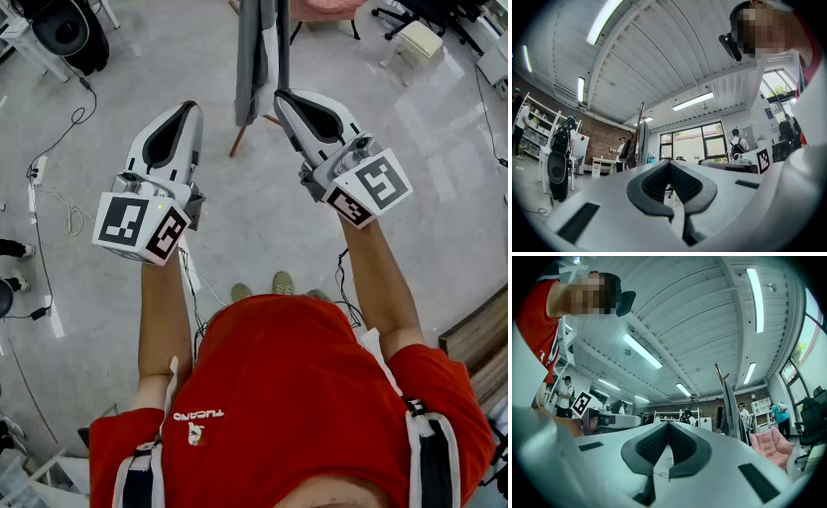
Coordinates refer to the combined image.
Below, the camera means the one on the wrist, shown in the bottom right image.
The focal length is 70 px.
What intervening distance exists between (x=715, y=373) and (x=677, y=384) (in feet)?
5.503

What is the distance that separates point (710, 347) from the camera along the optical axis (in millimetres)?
1922

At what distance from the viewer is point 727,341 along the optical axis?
1.652 m

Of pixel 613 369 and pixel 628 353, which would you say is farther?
pixel 613 369

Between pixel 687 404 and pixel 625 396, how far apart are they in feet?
15.163

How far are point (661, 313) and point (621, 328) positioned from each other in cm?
120.9

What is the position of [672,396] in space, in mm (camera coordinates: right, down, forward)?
(208, 977, 4795)

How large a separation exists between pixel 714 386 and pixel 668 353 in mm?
3026

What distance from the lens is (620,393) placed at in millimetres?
4904

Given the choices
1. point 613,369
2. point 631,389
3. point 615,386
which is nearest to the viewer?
point 613,369

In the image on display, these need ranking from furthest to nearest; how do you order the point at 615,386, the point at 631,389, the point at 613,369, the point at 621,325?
the point at 631,389 → the point at 615,386 → the point at 613,369 → the point at 621,325

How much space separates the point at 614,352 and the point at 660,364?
1883 millimetres

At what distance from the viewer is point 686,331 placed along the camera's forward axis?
1637 mm

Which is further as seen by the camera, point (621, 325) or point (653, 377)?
point (653, 377)

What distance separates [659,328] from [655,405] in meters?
5.075

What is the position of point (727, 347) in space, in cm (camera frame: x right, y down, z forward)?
(172.6, -100.5, 180.4)

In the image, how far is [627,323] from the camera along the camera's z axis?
1.498m

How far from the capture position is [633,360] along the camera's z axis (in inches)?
102.72

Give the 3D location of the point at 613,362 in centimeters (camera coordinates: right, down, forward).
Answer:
(-245.4, -80.2, 270.7)

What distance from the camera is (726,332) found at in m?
1.440

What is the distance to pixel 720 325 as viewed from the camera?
1351 mm

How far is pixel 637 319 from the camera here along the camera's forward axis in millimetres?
1385

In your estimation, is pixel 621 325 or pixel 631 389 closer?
pixel 621 325
